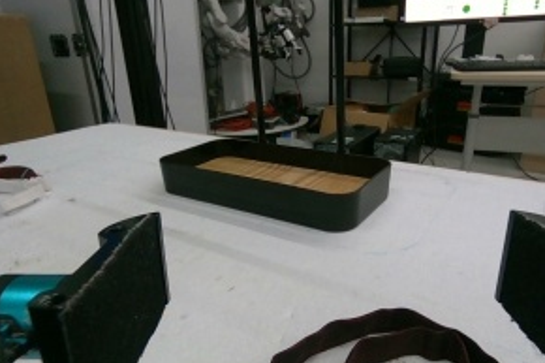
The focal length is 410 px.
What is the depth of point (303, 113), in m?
3.272
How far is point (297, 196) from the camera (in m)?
0.302
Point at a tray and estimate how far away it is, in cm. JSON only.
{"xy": [294, 190], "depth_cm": 30.2}
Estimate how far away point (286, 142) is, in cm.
280.0
